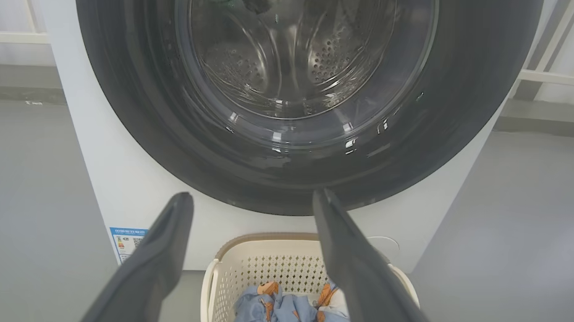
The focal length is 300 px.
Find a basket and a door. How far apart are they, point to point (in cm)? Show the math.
Basket: at (262, 256), depth ~ 54.2 cm
Door: at (485, 53), depth ~ 32.5 cm
Gap across the image ~ 37.6 cm
Depth gap = 54.2 - 32.5 = 21.7 cm
Straight-line distance = sqrt(gap across the image**2 + depth gap**2) = sqrt(37.6**2 + 21.7**2) = 43.4 cm
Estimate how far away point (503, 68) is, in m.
0.327
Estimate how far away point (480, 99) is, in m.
0.349
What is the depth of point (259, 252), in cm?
53.5
